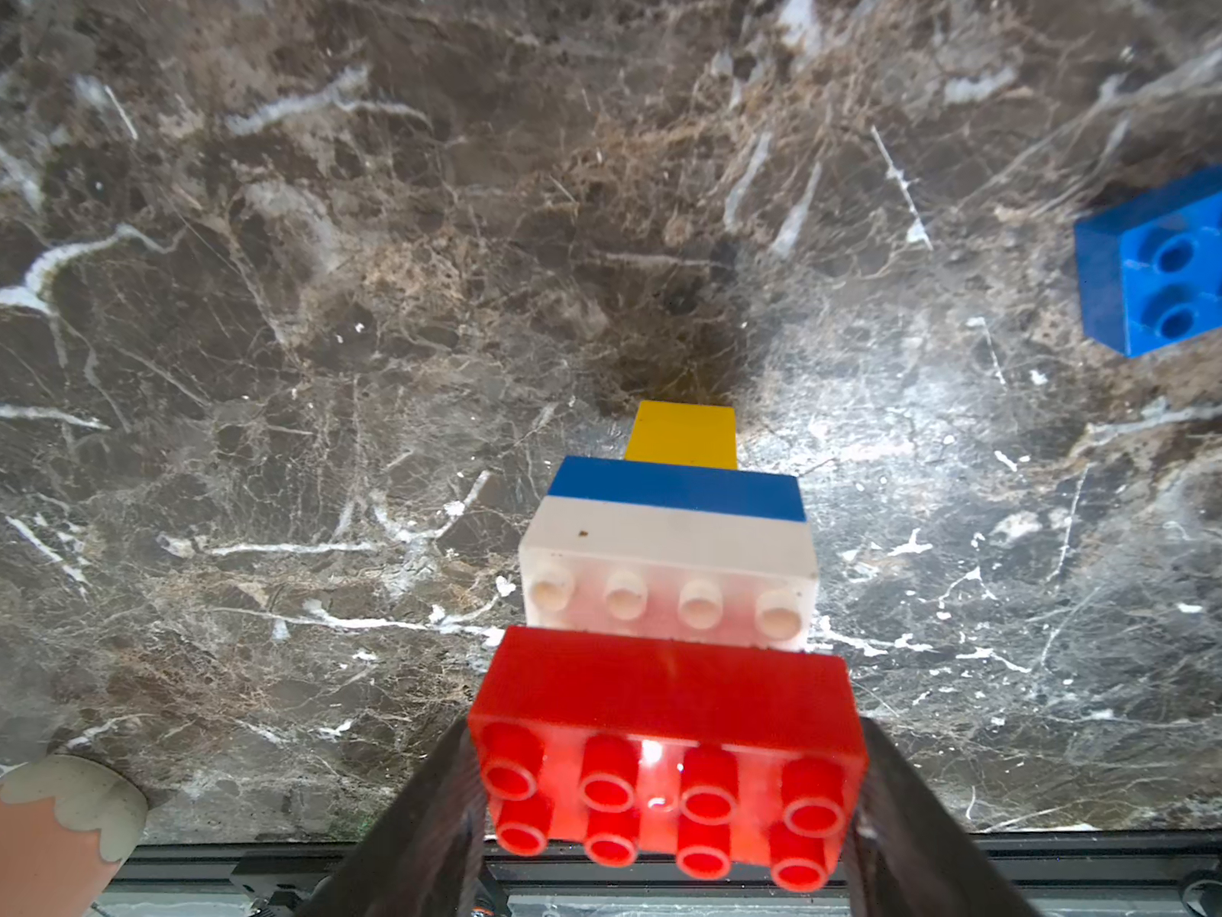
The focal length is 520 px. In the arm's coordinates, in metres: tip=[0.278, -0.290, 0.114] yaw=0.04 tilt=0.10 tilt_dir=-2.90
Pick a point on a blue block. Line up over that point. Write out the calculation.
Blue block: pixel (1178, 253)
Spot straight below the gripper: (661, 752)
Offset right in the picture ≈ 0.115 m
Offset up in the picture ≈ 0.072 m
Picture right, in the arm's axes = (cos(yaw), sin(yaw)) = (cos(0.04), sin(0.04)) = (0.999, 0.040)
Picture up, in the arm's axes = (-sin(yaw), cos(yaw)) = (-0.040, 0.999)
Move = offset right · picture right + offset up · picture up = 0.115 · (0.999, 0.040) + 0.072 · (-0.040, 0.999) = (0.112, 0.077) m
New position = tip + move = (0.278, -0.290) + (0.112, 0.077) = (0.390, -0.213) m
Distance to move = √(0.112² + 0.077²) = 0.136 m
Lined up before moving (within 0.02 m)? 0.136 ≥ 0.02, so no
